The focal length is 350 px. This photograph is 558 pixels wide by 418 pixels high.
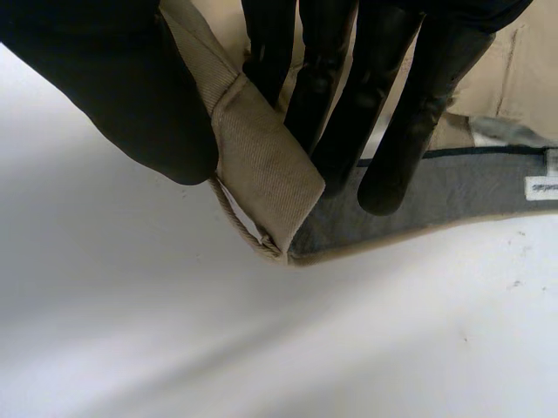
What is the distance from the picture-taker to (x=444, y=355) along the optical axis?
20.5cm

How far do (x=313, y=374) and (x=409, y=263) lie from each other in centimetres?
8.7

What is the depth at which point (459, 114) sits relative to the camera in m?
0.22

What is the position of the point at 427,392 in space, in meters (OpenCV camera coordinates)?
(0.092, 0.113, 0.206)

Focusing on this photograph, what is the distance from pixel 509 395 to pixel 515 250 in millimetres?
91

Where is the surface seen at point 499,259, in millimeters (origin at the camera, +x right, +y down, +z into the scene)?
(146, 35, 222)

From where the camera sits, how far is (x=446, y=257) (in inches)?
8.31

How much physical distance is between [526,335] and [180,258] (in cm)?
22.4

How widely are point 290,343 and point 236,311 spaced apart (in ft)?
0.12

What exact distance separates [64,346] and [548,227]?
1.025 feet

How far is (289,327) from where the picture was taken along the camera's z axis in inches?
7.81

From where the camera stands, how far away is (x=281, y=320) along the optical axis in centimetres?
19.8

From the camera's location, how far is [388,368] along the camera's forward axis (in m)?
0.21

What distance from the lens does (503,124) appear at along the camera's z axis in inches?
8.84

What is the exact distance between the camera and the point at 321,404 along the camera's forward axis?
0.663 feet

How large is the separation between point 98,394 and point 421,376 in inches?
7.30

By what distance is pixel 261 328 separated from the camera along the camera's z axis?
0.644ft

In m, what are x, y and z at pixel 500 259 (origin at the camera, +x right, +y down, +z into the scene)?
(0.146, 0.035, 0.222)
